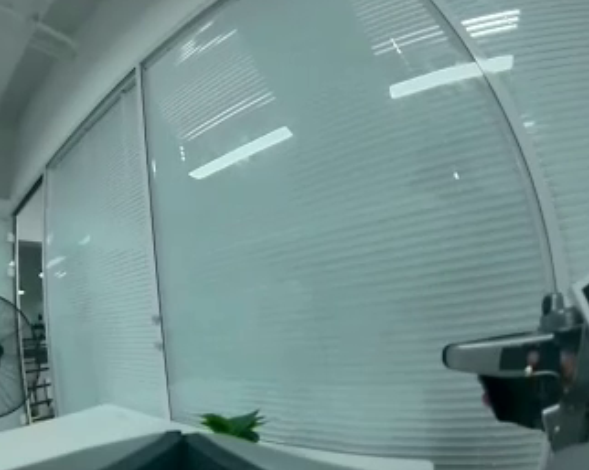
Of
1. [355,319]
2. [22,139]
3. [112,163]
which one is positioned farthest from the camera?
[22,139]

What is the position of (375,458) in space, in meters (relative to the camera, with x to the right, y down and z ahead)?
(0.237, 0.503, 0.557)

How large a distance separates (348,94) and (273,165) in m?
0.282

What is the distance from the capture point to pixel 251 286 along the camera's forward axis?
77.2cm

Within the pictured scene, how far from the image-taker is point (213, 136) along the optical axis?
0.918 meters

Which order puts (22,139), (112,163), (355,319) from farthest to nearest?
1. (22,139)
2. (112,163)
3. (355,319)

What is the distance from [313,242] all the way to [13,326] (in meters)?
1.852

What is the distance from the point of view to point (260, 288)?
2.502ft

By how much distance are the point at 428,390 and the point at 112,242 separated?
1.229 m

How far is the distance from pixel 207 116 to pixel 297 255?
0.594 m

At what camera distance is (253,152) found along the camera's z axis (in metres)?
0.850

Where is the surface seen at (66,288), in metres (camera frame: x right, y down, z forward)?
(-1.217, 0.248, 1.135)

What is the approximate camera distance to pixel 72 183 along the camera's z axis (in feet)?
4.196

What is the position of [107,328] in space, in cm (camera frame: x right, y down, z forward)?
(-79.4, 39.1, 95.3)

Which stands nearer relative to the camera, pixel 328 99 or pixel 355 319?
pixel 355 319

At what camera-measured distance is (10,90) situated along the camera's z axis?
1.673 m

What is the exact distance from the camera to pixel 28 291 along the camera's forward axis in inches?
66.97

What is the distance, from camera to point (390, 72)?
0.745 meters

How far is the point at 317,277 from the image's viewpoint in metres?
0.720

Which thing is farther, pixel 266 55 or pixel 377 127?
pixel 266 55

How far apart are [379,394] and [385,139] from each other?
601mm

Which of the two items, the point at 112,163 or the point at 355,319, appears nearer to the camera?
the point at 355,319

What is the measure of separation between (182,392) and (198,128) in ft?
3.069
